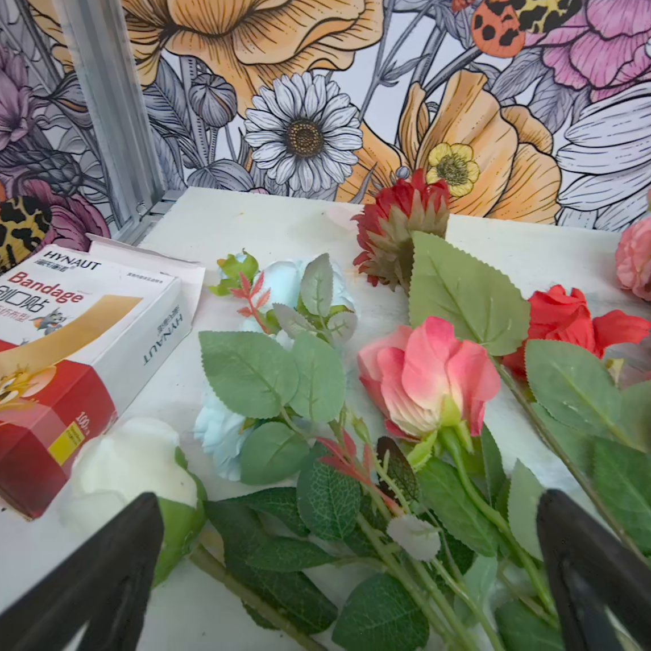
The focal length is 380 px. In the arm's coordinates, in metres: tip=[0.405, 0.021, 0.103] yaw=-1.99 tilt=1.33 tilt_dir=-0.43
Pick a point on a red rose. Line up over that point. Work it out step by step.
Red rose: at (561, 320)
Spot straight below the gripper: (339, 606)
Error right in the picture ~ 0.133 m
Error up in the picture ~ 0.134 m
Picture right, in the arm's axes = (cos(yaw), sin(yaw)) = (cos(-1.99), sin(-1.99)) = (-0.407, -0.913)
Picture up, in the arm's axes = (-sin(yaw), cos(yaw)) = (0.913, -0.407)
Move = error right * picture right + error up * picture up = 0.133 * (-0.407, -0.913) + 0.134 * (0.913, -0.407) = (0.068, -0.176) m
Target = tip + move = (0.405, 0.021) + (0.068, -0.176) = (0.473, -0.155) m
Distance to move = sqrt(0.068**2 + (-0.176)**2) = 0.189 m
Lined up before moving (within 0.02 m)? 0.189 >= 0.02, so no
